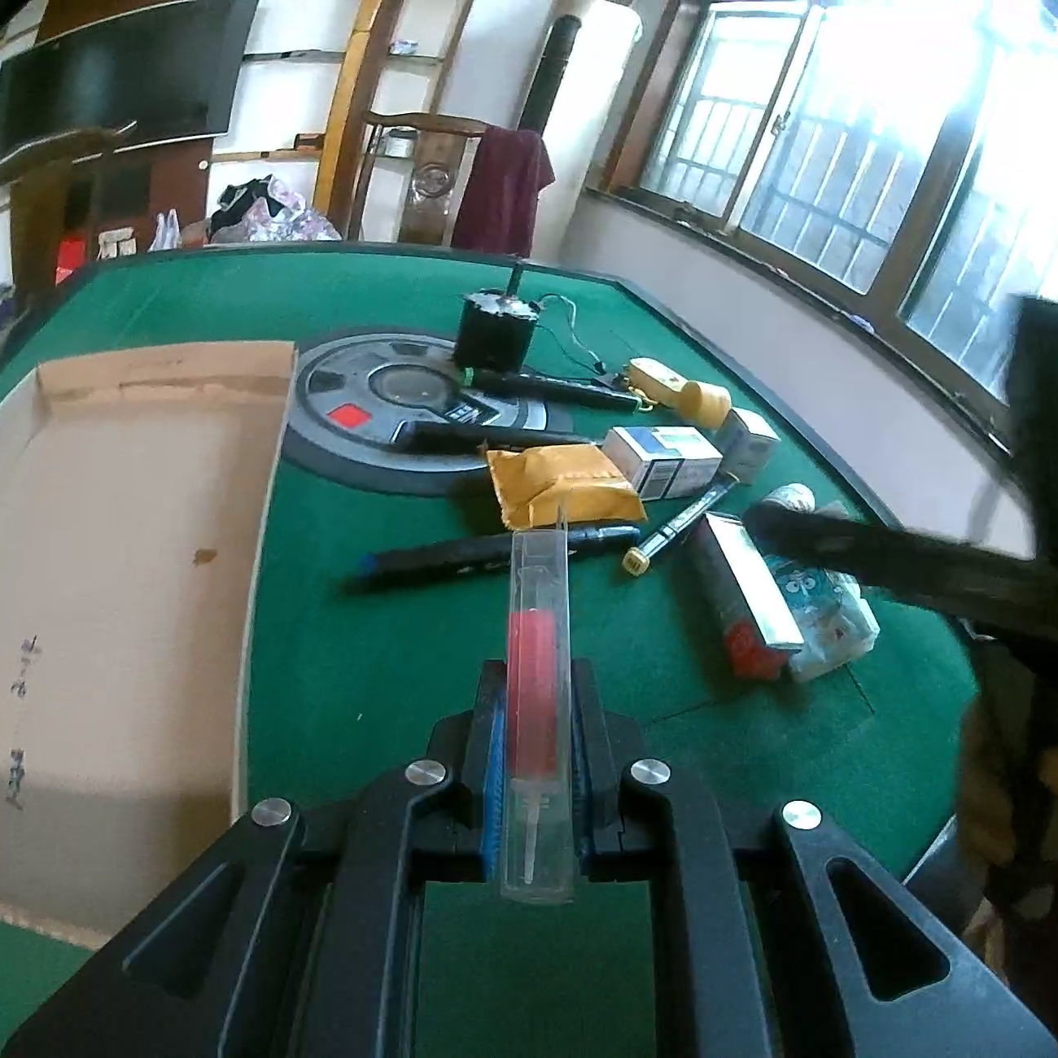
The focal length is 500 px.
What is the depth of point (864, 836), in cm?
16.9
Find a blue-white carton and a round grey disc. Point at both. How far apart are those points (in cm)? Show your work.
Blue-white carton: pixel (663, 461), depth ≈ 27.4 cm
Round grey disc: pixel (399, 416), depth ≈ 28.8 cm
Gap across the image ≈ 15.8 cm
Depth gap = 28.8 - 27.4 = 1.4 cm
Distance = sqrt(gap across the image^2 + depth gap^2) = sqrt(15.8^2 + 1.4^2) = 15.9 cm
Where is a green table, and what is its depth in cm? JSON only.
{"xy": [382, 652], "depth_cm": 18.1}
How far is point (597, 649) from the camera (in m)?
0.21
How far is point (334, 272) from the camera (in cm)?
46.1
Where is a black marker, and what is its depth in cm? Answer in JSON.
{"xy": [496, 554], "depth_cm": 21.6}
